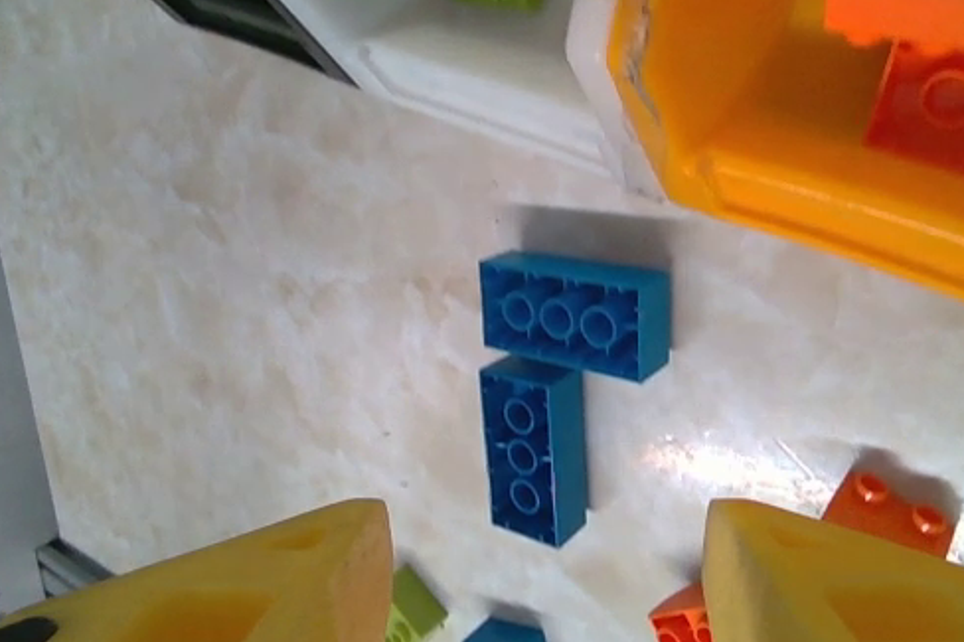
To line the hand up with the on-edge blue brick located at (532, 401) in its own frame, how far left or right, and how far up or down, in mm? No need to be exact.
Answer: 4 millimetres to the left, 97 millimetres down.
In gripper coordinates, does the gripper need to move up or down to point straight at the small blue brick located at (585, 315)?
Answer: Down.
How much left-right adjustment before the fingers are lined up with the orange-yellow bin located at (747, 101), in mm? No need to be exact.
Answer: 52 millimetres to the right.
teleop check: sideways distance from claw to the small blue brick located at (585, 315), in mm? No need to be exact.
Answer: 13 millimetres to the right.
